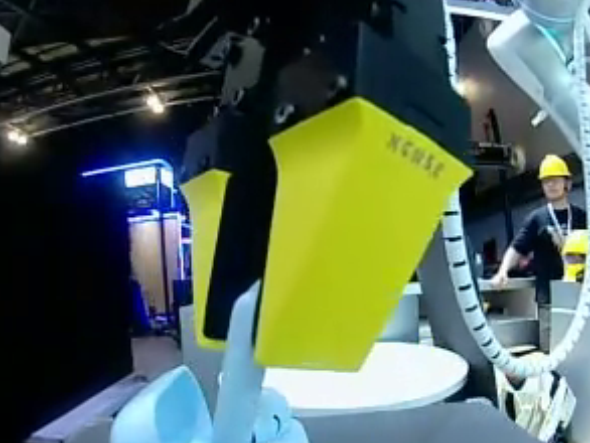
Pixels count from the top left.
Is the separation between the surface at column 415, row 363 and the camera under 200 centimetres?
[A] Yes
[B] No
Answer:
A
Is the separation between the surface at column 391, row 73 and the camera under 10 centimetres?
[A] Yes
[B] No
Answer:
A
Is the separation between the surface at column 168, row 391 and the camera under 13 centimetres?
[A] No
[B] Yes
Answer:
B
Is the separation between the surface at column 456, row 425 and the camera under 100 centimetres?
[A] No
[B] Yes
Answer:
B
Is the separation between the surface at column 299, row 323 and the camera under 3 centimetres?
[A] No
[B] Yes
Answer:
A
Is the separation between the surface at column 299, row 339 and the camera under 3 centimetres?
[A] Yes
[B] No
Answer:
B
